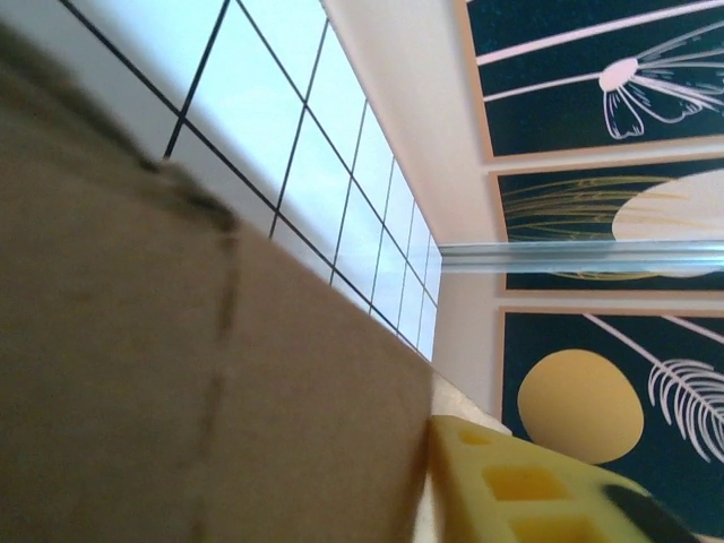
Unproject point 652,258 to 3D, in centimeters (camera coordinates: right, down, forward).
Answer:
(48.8, -2.6, 74.0)

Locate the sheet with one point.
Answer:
[136,373]

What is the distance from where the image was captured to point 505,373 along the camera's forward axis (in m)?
0.761

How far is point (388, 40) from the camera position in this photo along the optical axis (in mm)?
448

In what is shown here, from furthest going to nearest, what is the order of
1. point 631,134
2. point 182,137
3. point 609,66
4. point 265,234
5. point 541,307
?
point 541,307 → point 631,134 → point 609,66 → point 265,234 → point 182,137

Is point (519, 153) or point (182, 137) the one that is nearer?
point (182, 137)

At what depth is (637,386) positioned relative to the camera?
2.261 feet

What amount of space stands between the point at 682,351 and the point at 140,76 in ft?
2.622

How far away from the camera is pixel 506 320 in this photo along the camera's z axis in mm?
799

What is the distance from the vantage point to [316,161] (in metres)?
0.375

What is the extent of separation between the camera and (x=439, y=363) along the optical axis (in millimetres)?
800

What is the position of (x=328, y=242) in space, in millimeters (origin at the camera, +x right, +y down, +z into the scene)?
(-28, -28, 397)

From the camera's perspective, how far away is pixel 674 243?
719 mm

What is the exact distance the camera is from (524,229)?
0.761 m

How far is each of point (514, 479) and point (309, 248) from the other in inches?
12.00

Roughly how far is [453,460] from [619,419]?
744 mm

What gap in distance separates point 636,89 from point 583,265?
1.216ft

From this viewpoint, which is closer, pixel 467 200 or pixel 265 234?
pixel 265 234
